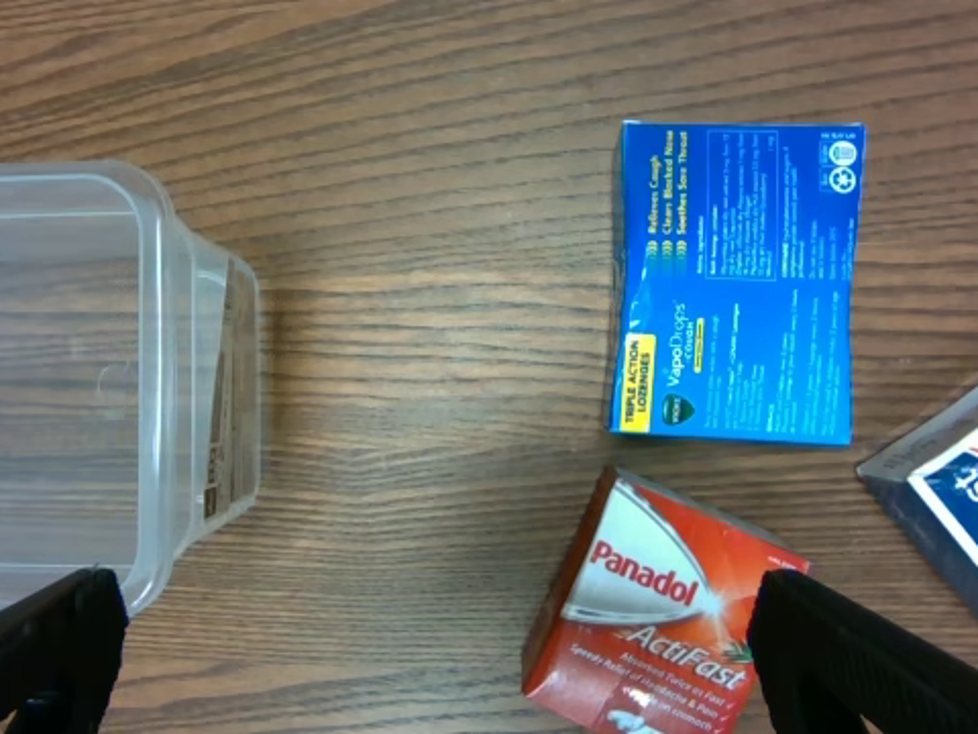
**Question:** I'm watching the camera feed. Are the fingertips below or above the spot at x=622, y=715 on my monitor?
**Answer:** The fingertips appear above the spot at x=622, y=715 in the picture.

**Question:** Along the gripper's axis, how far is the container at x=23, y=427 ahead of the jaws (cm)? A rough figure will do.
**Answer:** Approximately 19cm.

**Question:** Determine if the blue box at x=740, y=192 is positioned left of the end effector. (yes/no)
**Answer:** no

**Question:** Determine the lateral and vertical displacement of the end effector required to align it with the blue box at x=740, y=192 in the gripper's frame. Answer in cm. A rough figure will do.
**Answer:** It's 11cm right and 3cm up.

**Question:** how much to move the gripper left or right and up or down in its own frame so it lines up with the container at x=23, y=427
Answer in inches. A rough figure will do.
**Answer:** You'd move 7in left and 3in down.

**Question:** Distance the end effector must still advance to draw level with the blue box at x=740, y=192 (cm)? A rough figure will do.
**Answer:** 16cm more.

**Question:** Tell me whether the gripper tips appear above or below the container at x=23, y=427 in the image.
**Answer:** In the image, the gripper tips are below the container at x=23, y=427.

